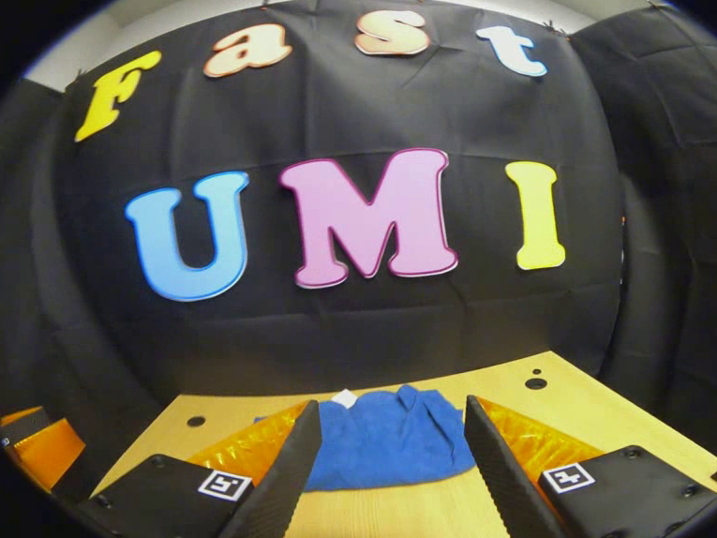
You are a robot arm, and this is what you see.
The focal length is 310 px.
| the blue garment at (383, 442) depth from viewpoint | 50 cm. |
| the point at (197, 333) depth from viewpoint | 67 cm. |
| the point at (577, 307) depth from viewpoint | 71 cm. |
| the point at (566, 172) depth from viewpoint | 64 cm. |
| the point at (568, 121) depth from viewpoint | 61 cm. |
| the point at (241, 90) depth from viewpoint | 58 cm. |
